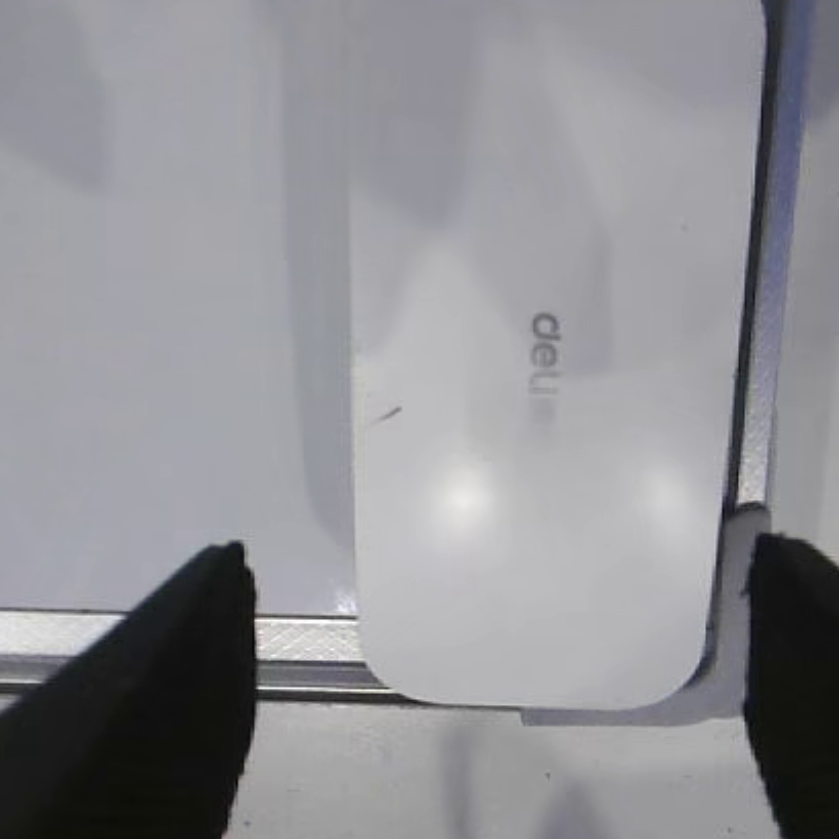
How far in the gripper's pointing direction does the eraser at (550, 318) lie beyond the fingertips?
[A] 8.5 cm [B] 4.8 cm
[B] 4.8 cm
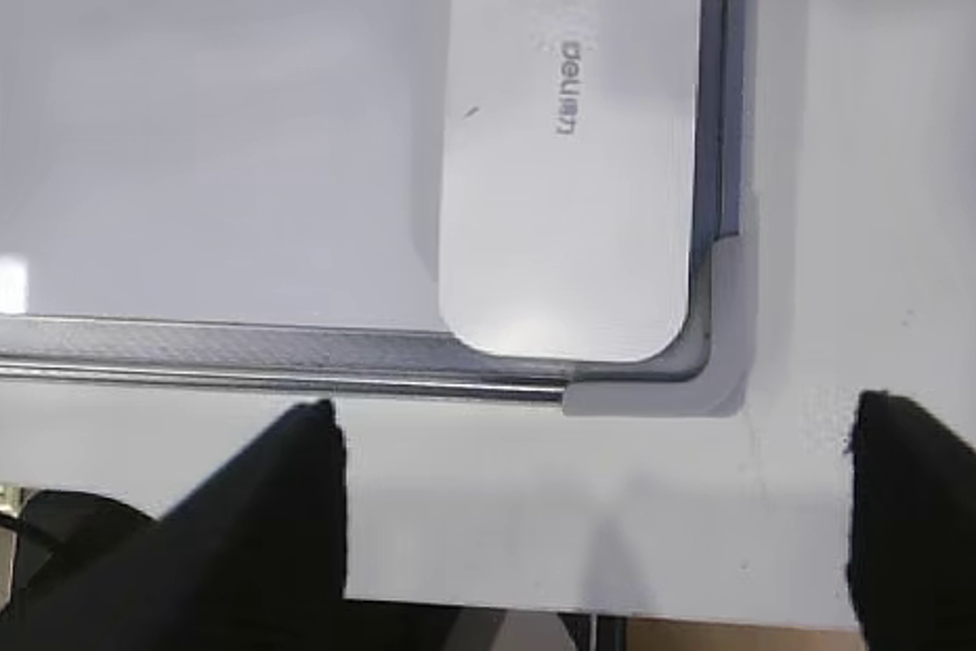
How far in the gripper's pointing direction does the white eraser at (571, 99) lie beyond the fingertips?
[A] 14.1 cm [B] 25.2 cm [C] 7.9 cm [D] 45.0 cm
[A] 14.1 cm
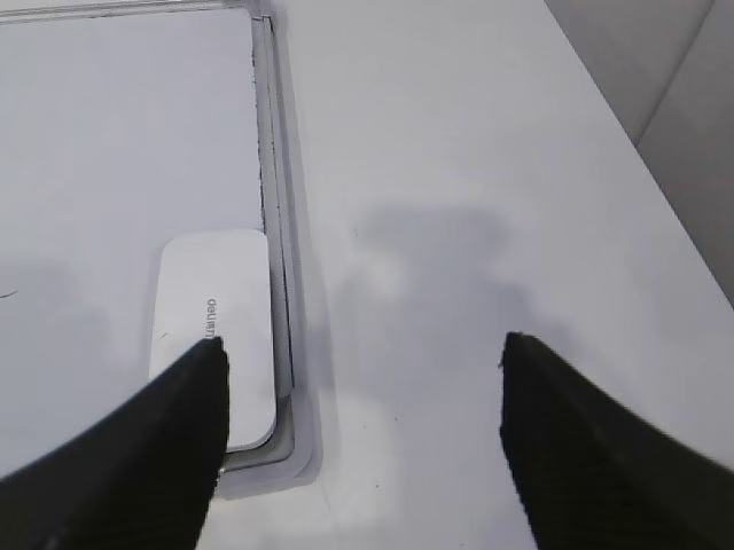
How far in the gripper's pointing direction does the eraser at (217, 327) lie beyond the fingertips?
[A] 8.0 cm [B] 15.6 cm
[B] 15.6 cm
